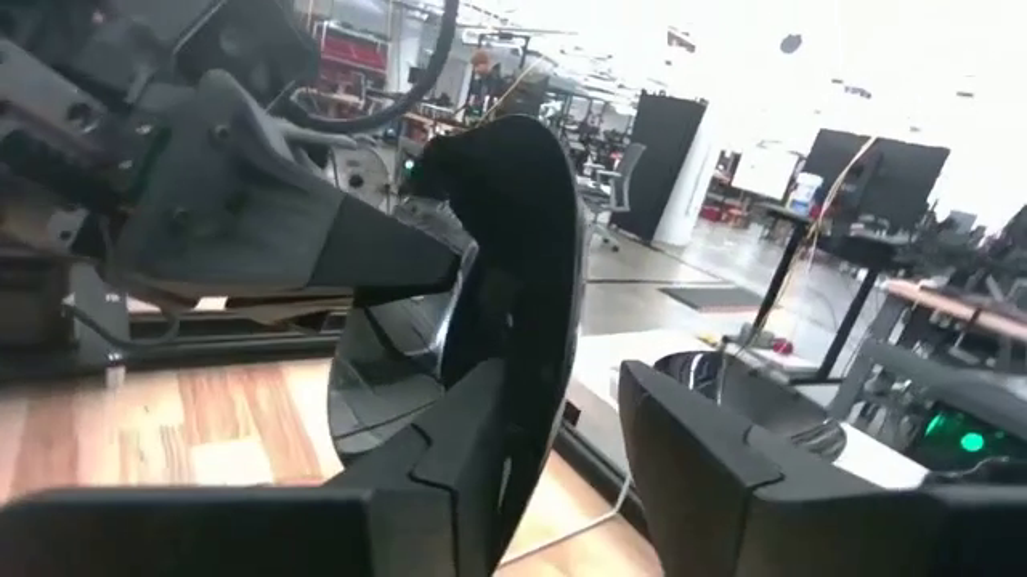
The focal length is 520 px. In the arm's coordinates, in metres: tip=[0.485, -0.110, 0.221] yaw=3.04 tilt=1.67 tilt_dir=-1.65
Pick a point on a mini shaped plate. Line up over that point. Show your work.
Mini shaped plate: at (511, 279)
Spot straight below the gripper: (563, 380)
Offset right in the picture ≈ -0.014 m
Offset up in the picture ≈ 0.027 m
Picture right, in the arm's axes = (cos(yaw), sin(yaw)) = (cos(3.04), sin(3.04)) = (-0.995, 0.101)
Picture up, in the arm's axes = (-sin(yaw), cos(yaw)) = (-0.101, -0.995)
Move = offset right · picture right + offset up · picture up = -0.014 · (-0.995, 0.101) + 0.027 · (-0.101, -0.995) = (0.011, -0.028) m
Goal = tip + move = (0.485, -0.110) + (0.011, -0.028) = (0.496, -0.138) m
Length of the move = √(0.011² + (-0.028)²) = 0.030 m
Already lined up (within 0.02 m)? 0.030 ≥ 0.02, so no
